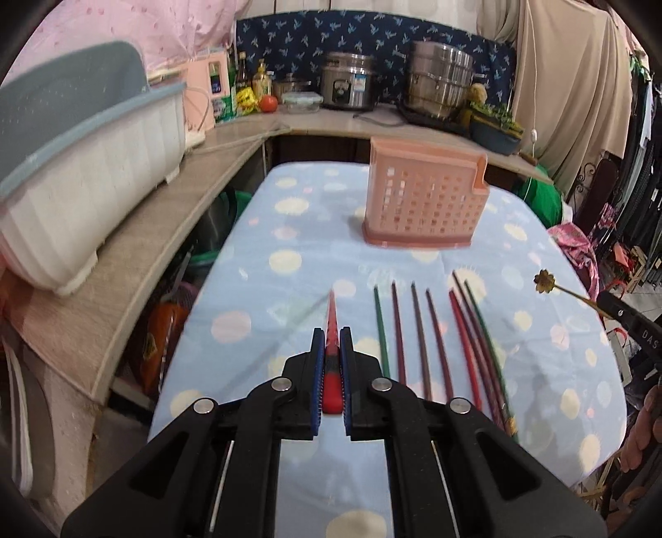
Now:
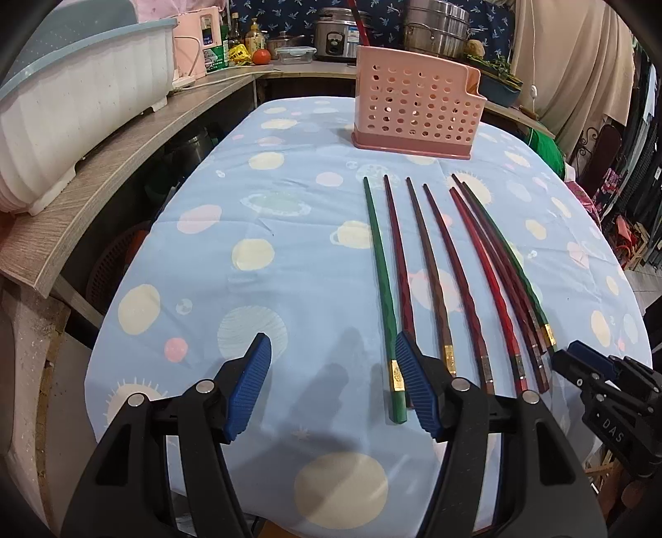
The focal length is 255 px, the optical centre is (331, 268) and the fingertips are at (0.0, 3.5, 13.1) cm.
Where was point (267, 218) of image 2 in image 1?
[293, 334]
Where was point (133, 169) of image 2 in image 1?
[161, 272]
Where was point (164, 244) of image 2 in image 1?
[202, 351]
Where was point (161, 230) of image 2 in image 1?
[196, 334]
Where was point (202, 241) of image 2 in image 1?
[238, 353]
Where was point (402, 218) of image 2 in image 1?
[406, 331]
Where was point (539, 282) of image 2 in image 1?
[516, 375]
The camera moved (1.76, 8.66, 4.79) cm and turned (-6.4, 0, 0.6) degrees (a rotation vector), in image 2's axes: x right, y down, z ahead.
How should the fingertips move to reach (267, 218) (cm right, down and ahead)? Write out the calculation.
Same point in image 1: (293, 334)
Lens distortion: small
With the camera's turn undone = (293, 334) rotated by (6.4, 0, -0.6) degrees = (294, 305)
Parallax in y = 305 - 218 = 87 px
Pixels from centre = 305 - 268 = 37 px
Depth = (focal length · move down - pixels from centre · move ahead) / parallax = (255 · 8.66 - 37 · 4.79) / 87 = (2208.3 - 177.23) / 87 = 2031.07 / 87 = 23.3 cm
Right of the camera ≈ -6.1 cm
Down from the camera ≈ -4.7 cm
From the fingertips = (right, down, depth) - fingertips = (-6.1, -4.7, 23.3) - (0.0, 3.5, 13.1) = (-6.1, -8.2, 10.2) cm
If I closed now, would that point be between the fingertips? no
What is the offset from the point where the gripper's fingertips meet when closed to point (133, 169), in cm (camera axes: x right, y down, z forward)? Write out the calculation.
Same point in image 1: (161, 272)
Lens distortion: too large to triangulate
Depth by eye ≈ 19.8 cm
Right of the camera ≈ -21.6 cm
Down from the camera ≈ -10.8 cm
From the fingertips = (right, down, depth) - fingertips = (-21.6, -10.8, 19.8) - (0.0, 3.5, 13.1) = (-21.6, -14.3, 6.7) cm
If I closed now, would that point be between the fingertips? no
